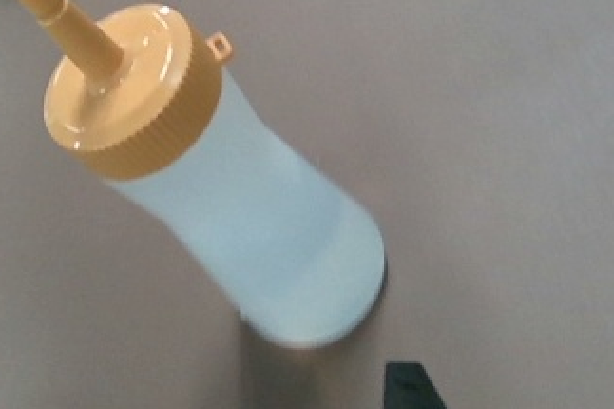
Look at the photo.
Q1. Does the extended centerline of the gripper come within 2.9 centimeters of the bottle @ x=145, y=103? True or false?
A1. False.

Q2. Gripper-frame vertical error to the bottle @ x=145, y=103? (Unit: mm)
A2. 56 up

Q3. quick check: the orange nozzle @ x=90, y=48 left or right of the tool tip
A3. left

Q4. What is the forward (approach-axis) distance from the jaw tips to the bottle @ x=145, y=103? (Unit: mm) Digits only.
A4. 42

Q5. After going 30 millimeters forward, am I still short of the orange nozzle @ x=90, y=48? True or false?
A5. True.

